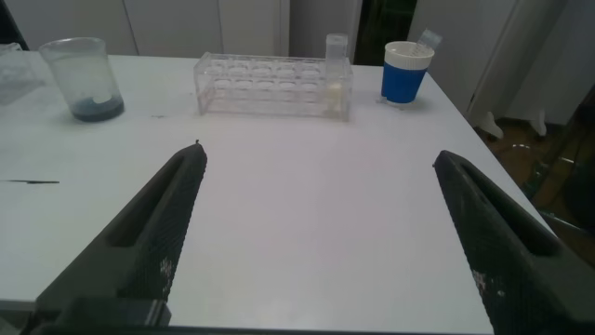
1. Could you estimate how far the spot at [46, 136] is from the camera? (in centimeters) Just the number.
42.5
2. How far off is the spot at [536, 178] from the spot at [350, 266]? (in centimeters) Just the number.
106.5
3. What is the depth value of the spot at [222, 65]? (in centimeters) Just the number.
46.7
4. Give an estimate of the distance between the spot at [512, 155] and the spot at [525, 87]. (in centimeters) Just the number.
42.3
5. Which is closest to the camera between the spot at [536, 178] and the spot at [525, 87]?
spot at [536, 178]
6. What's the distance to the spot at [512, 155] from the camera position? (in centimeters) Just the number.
159.5
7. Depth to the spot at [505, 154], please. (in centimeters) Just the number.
159.4
